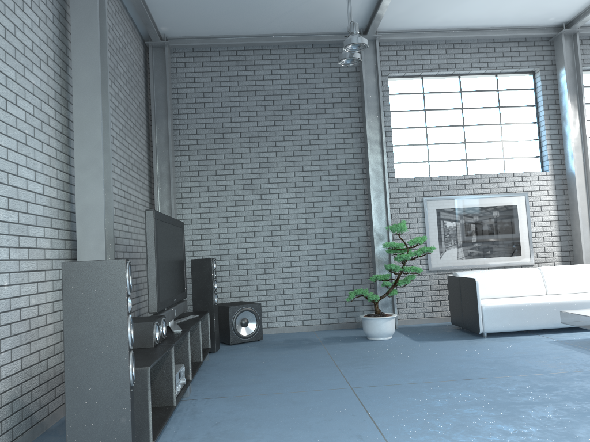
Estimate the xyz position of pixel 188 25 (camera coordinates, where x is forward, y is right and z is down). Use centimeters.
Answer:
(645, -134, -248)

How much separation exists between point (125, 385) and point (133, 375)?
0.37 ft

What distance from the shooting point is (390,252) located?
5878 millimetres

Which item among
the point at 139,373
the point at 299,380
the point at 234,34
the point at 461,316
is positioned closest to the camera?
the point at 139,373

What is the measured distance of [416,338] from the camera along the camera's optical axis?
5.81 meters

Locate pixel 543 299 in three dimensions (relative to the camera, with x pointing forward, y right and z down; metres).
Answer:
(5.67, 2.75, 0.87)

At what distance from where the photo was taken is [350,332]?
650 cm

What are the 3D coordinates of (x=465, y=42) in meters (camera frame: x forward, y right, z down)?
(7.25, 2.42, -2.53)

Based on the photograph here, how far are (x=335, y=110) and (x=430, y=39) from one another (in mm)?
1629

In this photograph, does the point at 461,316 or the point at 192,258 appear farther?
the point at 192,258

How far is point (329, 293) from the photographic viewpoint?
6889mm

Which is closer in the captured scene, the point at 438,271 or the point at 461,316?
the point at 461,316

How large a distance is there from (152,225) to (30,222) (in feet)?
2.64

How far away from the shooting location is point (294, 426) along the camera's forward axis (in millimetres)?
3063

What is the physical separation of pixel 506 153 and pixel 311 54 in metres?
3.13

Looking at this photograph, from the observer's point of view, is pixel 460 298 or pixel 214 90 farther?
pixel 214 90

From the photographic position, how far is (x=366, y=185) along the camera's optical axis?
7023 millimetres

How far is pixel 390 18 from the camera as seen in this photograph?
6593 mm

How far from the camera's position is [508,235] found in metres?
7.07

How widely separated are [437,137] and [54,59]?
5.24 m

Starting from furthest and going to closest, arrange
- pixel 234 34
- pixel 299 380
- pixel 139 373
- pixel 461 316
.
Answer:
pixel 234 34 → pixel 461 316 → pixel 299 380 → pixel 139 373

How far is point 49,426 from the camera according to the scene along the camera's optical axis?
10.8 feet

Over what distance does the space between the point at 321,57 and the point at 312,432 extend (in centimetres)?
545
